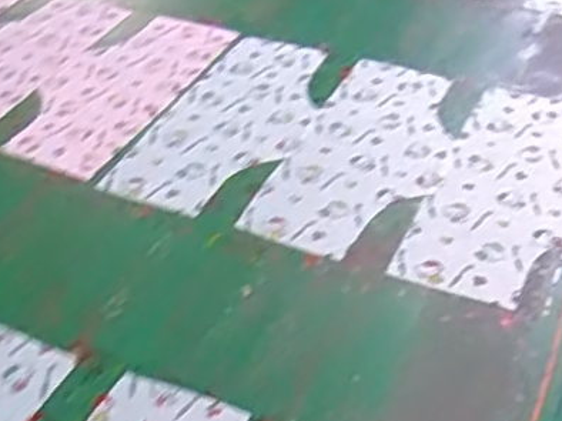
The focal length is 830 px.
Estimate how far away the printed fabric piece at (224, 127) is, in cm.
94.8
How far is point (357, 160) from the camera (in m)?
0.895
